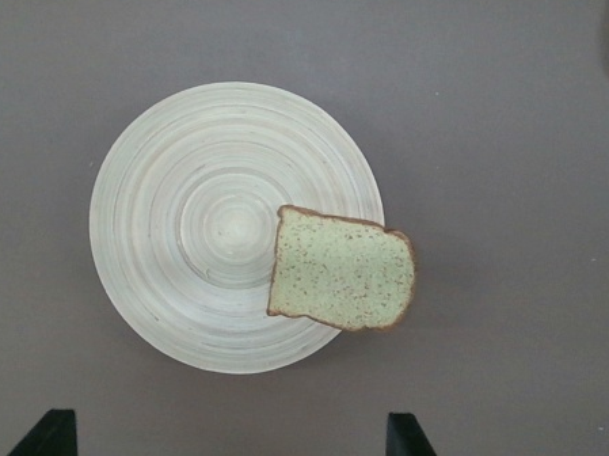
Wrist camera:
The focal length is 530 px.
the spot at pixel <48, 16> camera distance - 528 mm
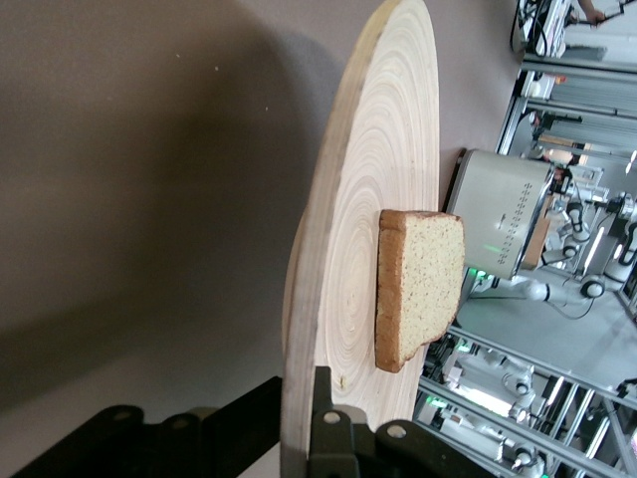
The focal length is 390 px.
the spot at pixel <207, 165> camera distance - 211 mm
